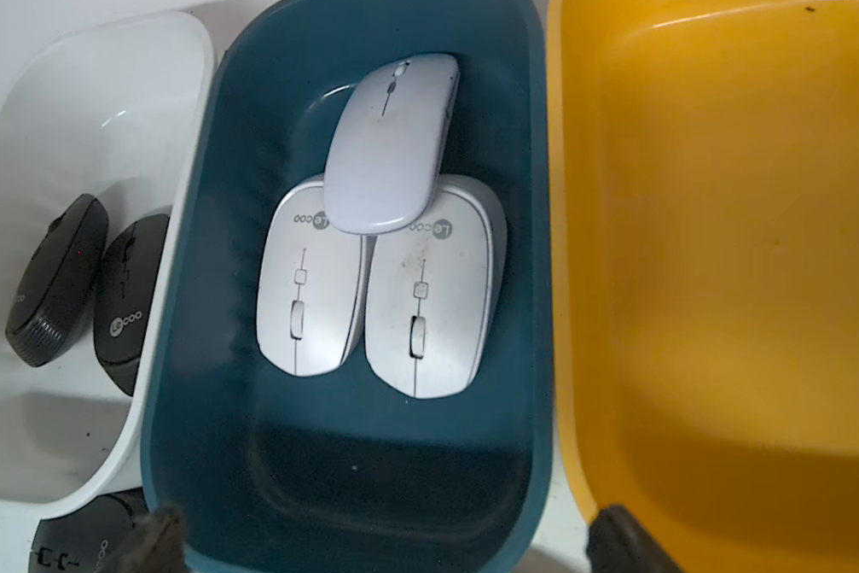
Q1. Tell me which is closer to the gripper's fingertips, the black mouse at pixel 77,540 or the blue bin at pixel 361,497.
A1. The blue bin.

Q2. Is the white mouse at pixel 434,269 currently positioned left of the claw? Answer yes or no.
A2. No.

Q3. is the blue bin at pixel 361,497 down or up from the white mouse at pixel 434,269 in the frame
A3. Down.

